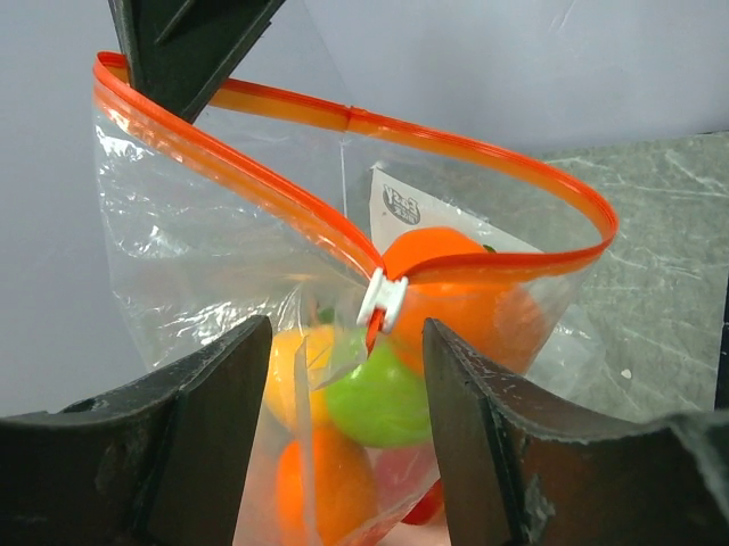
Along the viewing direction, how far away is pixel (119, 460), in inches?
About 2.4 in
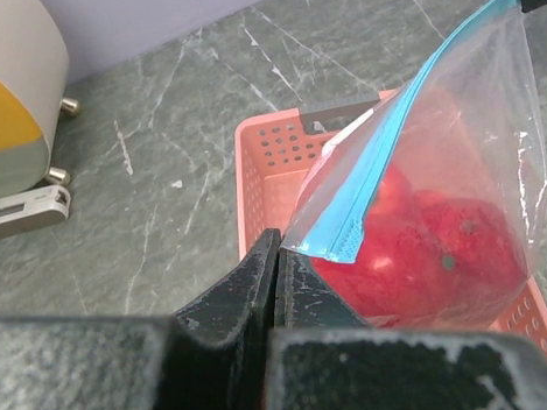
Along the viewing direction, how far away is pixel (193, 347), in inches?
About 1.6 in
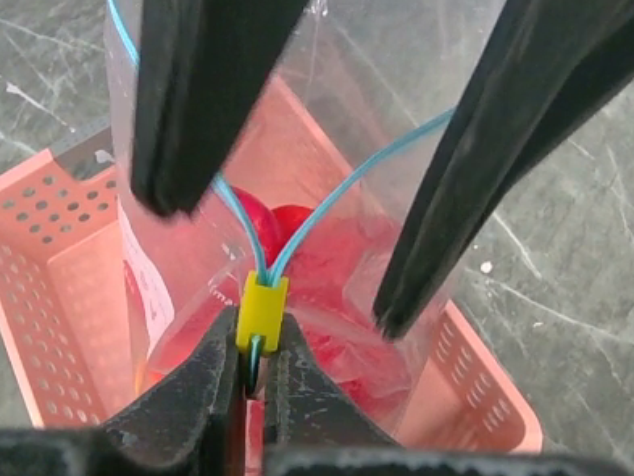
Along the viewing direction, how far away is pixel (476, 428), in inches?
About 13.7 in
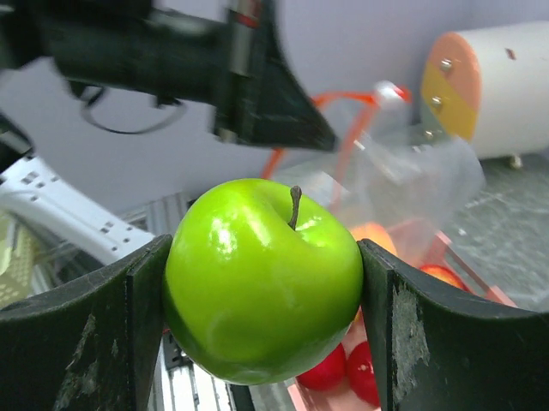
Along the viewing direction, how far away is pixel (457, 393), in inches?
About 2.6 in
